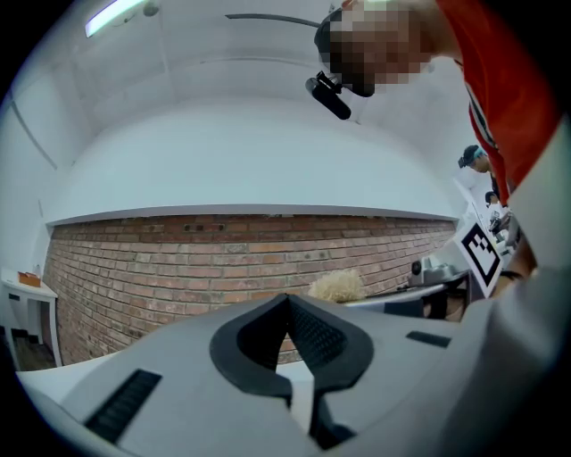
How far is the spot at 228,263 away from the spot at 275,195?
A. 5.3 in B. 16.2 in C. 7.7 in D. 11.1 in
B. 16.2 in
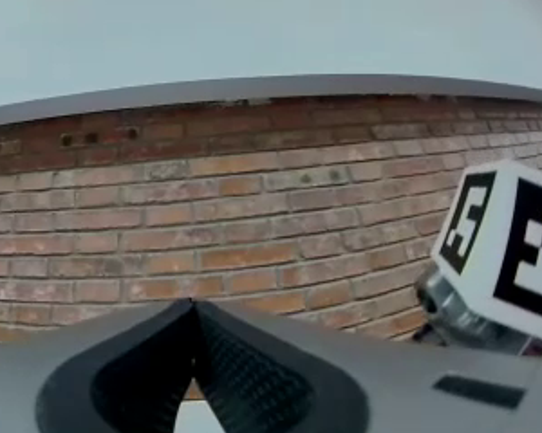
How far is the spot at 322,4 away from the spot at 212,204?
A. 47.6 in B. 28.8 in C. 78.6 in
B. 28.8 in
